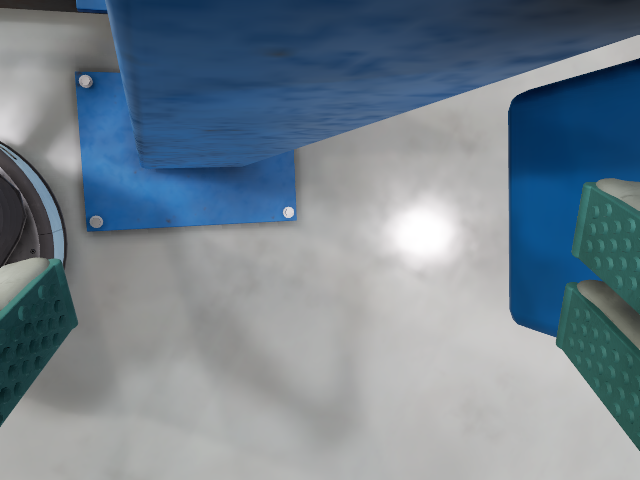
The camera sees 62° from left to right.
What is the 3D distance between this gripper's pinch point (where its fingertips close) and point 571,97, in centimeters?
12.1

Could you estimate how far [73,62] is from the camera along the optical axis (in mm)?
1206

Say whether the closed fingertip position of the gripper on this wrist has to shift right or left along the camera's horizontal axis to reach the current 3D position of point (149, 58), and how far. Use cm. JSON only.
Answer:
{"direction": "left", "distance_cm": 8.4}

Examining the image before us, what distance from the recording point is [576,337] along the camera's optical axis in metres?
0.128

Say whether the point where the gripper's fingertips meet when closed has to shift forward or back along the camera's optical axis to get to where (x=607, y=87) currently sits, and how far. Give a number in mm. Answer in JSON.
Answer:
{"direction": "forward", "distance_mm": 43}

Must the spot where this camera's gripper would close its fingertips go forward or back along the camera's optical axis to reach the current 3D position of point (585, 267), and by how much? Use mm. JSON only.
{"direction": "forward", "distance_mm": 56}

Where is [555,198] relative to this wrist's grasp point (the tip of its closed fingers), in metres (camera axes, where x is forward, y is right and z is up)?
(0.068, 0.087, 0.025)

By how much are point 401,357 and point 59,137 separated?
41.07 inches

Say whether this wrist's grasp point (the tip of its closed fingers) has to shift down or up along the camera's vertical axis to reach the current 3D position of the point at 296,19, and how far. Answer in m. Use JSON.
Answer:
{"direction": "up", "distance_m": 0.097}

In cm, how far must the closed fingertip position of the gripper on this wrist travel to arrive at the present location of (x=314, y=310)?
130.9

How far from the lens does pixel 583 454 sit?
175.1cm

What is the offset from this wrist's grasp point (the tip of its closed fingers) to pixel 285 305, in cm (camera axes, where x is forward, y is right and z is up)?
(127.1, -9.0, -16.2)

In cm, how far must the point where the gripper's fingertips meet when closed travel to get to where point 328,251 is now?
129.7

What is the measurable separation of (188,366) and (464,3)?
1.264 m

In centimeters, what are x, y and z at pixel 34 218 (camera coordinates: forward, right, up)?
(98.9, -52.8, 4.0)

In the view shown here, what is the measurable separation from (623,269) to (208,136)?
56.0 cm

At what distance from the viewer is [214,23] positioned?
21.4cm

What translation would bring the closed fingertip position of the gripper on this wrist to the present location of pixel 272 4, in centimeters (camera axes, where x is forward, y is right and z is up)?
(6.4, -1.7, 9.5)

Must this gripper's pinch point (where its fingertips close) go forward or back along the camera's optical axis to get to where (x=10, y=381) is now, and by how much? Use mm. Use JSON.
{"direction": "back", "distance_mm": 26}

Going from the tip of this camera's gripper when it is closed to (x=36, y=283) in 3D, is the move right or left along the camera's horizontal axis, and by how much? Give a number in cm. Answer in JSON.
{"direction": "left", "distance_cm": 6.1}
